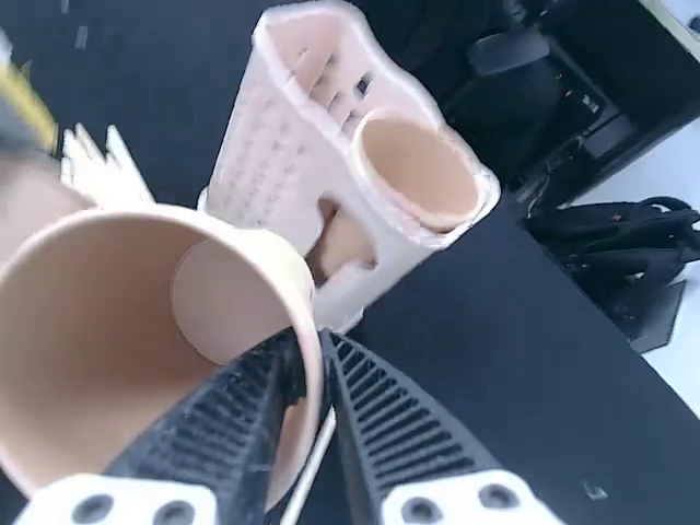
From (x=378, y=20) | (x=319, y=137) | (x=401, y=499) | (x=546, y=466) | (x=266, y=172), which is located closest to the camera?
(x=401, y=499)

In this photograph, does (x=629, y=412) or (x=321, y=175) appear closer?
(x=321, y=175)

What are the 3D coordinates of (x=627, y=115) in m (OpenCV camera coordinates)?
(0.796, -0.394, 1.401)

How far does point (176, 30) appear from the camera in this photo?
428 mm

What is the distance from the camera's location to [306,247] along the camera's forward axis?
29.3 centimetres

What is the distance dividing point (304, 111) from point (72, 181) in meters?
0.186

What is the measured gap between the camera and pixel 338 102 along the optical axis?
1.009 feet

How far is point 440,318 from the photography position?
402 mm

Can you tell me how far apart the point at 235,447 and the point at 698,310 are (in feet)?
5.488

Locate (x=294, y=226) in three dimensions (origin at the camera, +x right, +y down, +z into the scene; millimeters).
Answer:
(-28, -17, 289)

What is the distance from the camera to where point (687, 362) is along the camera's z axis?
129.9cm

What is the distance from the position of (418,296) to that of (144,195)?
220 millimetres

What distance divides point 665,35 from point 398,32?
0.906 metres

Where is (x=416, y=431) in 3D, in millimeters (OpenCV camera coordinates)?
(14, 33, 94)

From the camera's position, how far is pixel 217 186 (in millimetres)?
324

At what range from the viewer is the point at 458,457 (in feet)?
0.289

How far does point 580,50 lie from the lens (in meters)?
1.387

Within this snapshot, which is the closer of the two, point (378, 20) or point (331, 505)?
point (331, 505)

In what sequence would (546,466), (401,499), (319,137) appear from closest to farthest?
(401,499) < (319,137) < (546,466)

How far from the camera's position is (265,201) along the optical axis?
0.293 m

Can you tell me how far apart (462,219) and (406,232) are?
0.110ft

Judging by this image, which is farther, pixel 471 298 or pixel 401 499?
pixel 471 298

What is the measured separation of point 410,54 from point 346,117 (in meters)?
0.543
